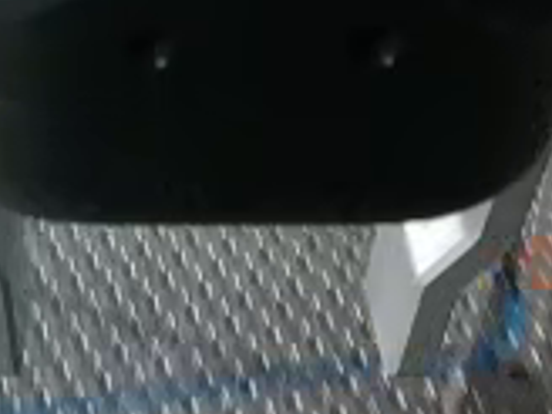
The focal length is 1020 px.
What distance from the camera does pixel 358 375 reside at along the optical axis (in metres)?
0.461

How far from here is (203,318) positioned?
48.1 cm

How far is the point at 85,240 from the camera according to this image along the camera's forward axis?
1.717 feet

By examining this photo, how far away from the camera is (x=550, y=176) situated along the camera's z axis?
0.626 metres

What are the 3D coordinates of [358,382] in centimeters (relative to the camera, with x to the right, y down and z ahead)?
(3.6, 7.7, 45.8)

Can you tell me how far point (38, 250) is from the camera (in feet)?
1.677

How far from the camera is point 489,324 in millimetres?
501

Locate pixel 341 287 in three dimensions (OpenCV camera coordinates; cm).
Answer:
(3.2, 4.0, 51.4)

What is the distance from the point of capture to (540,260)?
0.553 meters

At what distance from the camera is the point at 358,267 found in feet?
1.736

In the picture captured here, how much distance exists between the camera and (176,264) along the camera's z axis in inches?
20.25
